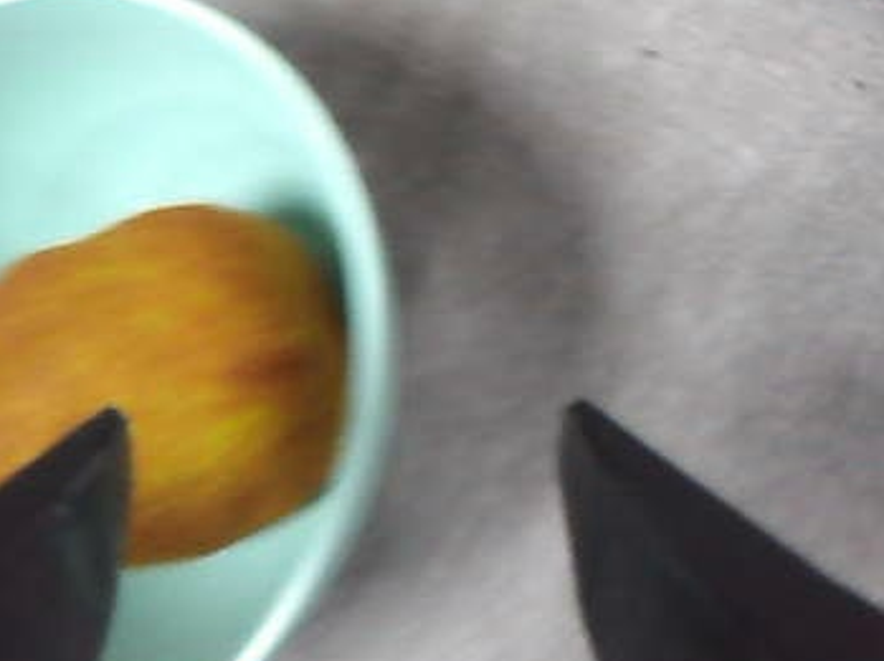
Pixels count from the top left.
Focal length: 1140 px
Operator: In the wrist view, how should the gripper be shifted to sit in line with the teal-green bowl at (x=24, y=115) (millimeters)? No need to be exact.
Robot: left: 57 mm; up: 8 mm
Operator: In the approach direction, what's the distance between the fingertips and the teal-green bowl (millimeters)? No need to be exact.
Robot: 89 mm
